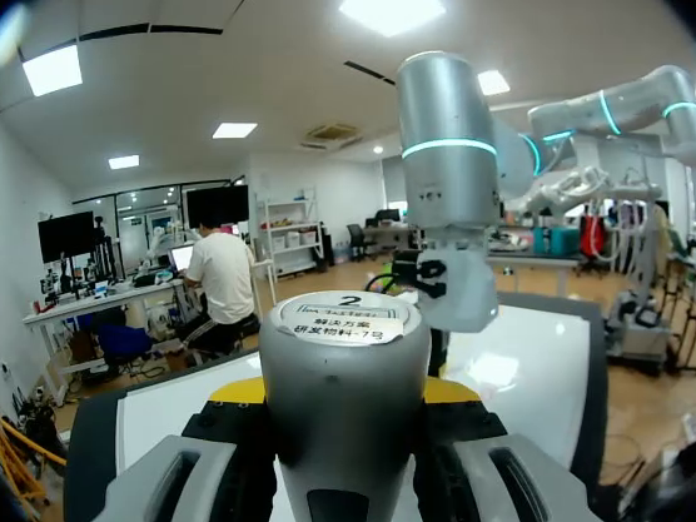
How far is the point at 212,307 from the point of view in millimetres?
1565

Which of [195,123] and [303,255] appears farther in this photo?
[303,255]

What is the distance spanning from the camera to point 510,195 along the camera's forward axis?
281 millimetres

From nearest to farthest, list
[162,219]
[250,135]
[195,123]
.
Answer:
[195,123] → [250,135] → [162,219]

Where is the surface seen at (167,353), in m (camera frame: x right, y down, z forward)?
(-1.403, 0.711, 1.613)

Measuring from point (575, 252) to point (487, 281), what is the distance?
165.2 centimetres

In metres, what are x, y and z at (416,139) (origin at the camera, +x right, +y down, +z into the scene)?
(0.062, -0.112, 0.220)

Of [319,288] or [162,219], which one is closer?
[319,288]

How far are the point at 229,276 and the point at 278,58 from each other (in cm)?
205.0

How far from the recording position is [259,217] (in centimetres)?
499.0

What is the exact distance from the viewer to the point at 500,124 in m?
0.237

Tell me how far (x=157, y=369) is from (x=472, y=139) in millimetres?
2582

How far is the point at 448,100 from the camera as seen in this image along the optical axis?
0.197 metres

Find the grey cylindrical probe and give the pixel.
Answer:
(343, 368)

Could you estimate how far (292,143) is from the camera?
4.628m

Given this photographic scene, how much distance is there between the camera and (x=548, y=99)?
2375mm

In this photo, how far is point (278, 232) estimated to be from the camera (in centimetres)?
501.5

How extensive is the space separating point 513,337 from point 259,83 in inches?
122.03
